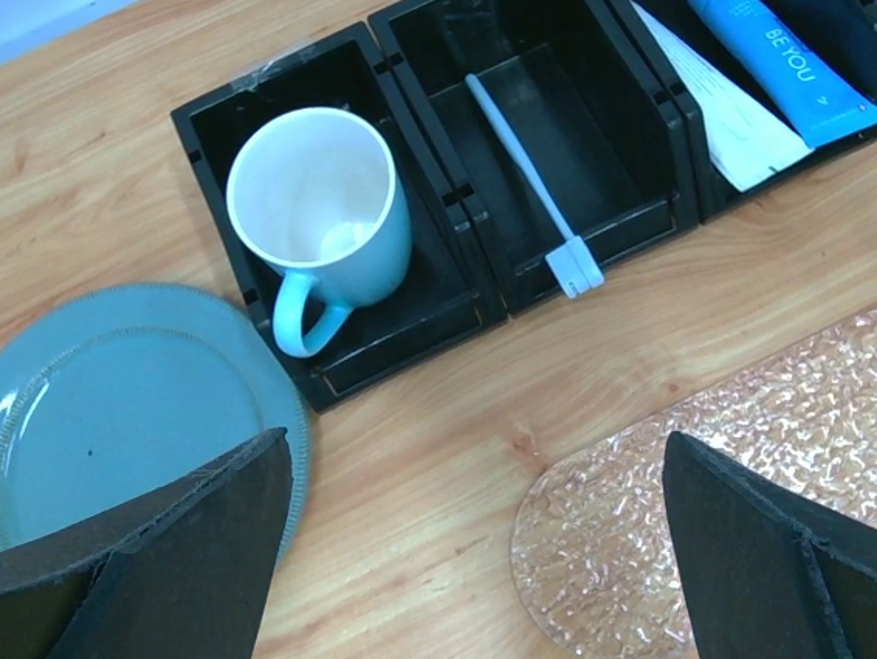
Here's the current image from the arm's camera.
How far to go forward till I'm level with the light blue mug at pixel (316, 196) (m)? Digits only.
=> 0.23
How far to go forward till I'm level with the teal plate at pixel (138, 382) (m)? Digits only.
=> 0.17
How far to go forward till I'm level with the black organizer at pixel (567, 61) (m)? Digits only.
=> 0.34
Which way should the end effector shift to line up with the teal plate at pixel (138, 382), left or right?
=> left
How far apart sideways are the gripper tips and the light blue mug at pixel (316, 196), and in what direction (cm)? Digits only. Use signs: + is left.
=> +9
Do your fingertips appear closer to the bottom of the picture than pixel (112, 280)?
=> yes
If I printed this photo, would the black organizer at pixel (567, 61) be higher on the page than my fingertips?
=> yes
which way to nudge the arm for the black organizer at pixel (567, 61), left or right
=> right
